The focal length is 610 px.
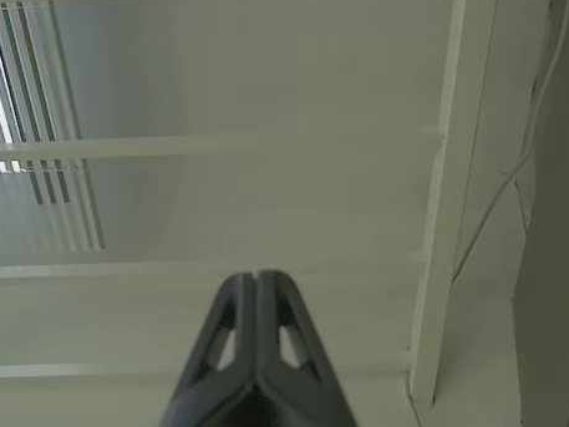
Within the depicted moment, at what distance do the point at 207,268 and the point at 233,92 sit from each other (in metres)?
0.29

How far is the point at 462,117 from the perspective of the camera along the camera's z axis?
752 mm

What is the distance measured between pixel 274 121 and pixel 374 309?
353 mm

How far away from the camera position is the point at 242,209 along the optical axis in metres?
1.05

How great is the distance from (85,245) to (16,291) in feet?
0.46

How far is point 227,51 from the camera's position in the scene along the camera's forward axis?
948 millimetres

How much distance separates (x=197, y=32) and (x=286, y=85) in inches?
6.34

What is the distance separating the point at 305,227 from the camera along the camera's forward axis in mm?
1066

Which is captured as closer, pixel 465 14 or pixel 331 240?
pixel 465 14

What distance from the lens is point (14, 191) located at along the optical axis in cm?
100.1

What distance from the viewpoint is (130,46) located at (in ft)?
3.06

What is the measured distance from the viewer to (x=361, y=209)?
41.73 inches

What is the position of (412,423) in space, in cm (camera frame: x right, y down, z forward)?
(20.5, 33.9, 98.0)

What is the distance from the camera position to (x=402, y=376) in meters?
1.00

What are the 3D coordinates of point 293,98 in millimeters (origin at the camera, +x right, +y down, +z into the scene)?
(13, -182, 993)

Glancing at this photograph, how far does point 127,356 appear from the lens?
3.263ft

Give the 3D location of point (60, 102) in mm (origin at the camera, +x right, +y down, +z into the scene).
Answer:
(-335, -165, 895)

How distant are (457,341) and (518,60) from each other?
449 mm

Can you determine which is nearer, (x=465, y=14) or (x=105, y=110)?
(x=465, y=14)

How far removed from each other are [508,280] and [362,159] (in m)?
0.32
